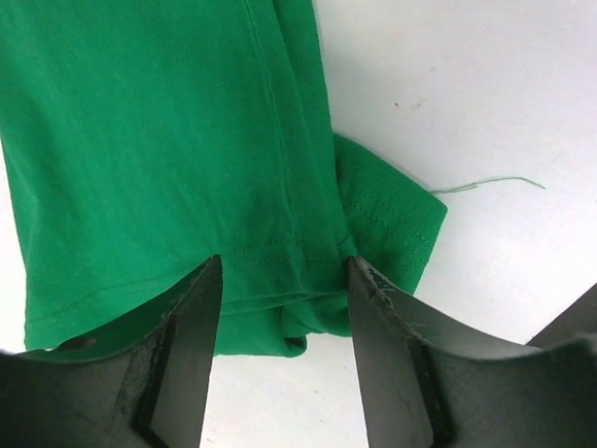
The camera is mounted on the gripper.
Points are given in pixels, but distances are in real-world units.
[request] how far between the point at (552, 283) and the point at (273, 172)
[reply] 120 mm
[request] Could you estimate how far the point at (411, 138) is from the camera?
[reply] 160 mm
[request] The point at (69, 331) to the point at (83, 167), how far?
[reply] 114 mm
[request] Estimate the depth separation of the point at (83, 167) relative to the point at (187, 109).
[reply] 50 mm
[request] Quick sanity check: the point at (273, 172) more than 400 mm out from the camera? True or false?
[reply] false
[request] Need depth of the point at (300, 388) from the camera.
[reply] 239 mm
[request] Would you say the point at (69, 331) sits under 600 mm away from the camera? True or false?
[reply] true
